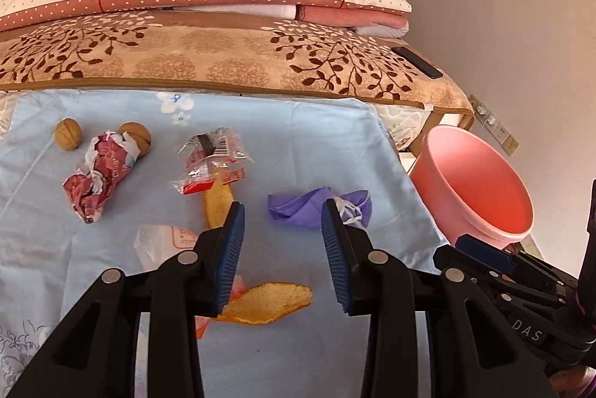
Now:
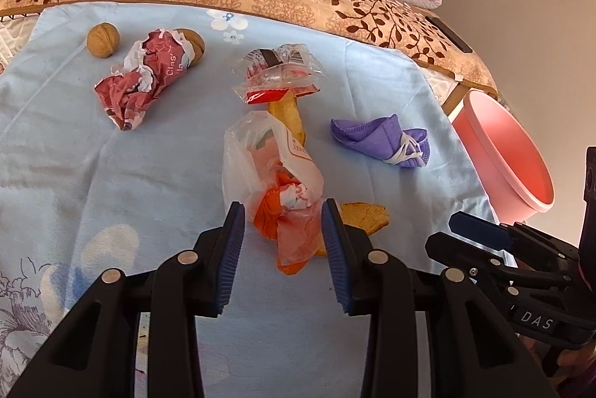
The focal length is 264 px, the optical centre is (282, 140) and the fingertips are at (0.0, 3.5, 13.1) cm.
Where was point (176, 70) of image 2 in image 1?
[121, 171]
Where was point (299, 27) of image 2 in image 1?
[246, 95]
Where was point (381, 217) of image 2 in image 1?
[304, 296]
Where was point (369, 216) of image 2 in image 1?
[295, 295]
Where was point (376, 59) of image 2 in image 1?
[324, 117]
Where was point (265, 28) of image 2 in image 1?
[210, 105]
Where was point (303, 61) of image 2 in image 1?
[226, 151]
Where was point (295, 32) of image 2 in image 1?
[239, 104]
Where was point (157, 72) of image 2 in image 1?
[106, 174]
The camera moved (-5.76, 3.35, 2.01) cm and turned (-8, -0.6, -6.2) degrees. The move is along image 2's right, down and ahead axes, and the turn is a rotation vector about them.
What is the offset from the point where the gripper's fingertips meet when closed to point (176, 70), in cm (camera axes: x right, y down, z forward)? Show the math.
In image 1: (121, 171)
Lens distortion: too large to triangulate
Depth ~ 16.9 cm
Right of the camera ~ -7.4 cm
Down from the camera ~ -4.9 cm
Offset = (right, down, depth) - fingertips = (-7.4, -4.9, 16.9) - (0.0, 3.5, 13.1) = (-7.4, -8.4, 3.8) cm
Between the fingers? no
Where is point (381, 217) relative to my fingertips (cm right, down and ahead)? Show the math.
In image 1: (304, 296)
Lens distortion: too large to triangulate
Depth ~ 15.6 cm
Right of the camera ~ 6.3 cm
Down from the camera ~ 5.0 cm
Offset = (right, down, depth) - fingertips = (6.3, 5.0, 15.6) - (0.0, 3.5, 13.1) = (6.3, 1.5, 2.5) cm
Between the fingers? no
